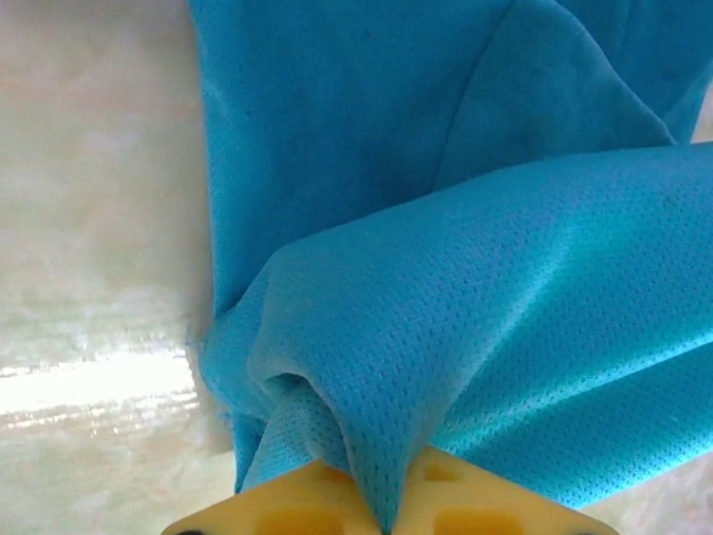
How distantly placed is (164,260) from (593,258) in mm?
117

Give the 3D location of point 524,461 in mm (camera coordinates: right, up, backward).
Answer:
(30, -34, -98)

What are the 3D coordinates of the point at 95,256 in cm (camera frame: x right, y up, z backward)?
(-7.0, 0.3, -15.4)

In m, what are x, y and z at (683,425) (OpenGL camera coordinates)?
(0.063, -0.030, -0.105)

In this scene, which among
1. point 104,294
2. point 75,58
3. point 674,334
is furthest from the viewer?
point 104,294

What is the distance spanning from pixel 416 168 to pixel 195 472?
5.02 inches

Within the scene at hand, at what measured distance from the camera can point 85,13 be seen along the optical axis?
13.2 cm

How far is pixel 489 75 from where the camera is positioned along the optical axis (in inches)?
6.68

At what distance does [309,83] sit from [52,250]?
0.081 m

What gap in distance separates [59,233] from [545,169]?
120 millimetres

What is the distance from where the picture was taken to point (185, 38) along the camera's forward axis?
0.472ft

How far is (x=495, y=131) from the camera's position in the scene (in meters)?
0.175

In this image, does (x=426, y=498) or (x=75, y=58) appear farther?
(x=75, y=58)

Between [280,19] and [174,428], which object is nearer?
[280,19]

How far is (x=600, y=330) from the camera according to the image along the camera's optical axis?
3.78 inches

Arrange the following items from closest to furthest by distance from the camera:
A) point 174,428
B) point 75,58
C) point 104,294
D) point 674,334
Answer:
point 674,334, point 75,58, point 104,294, point 174,428

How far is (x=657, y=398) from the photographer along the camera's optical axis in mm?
106

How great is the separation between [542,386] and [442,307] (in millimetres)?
26

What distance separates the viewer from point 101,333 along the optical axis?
162 millimetres

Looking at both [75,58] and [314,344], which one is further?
[75,58]

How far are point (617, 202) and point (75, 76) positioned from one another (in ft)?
0.409

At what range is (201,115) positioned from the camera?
0.502 ft

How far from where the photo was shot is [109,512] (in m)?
0.186
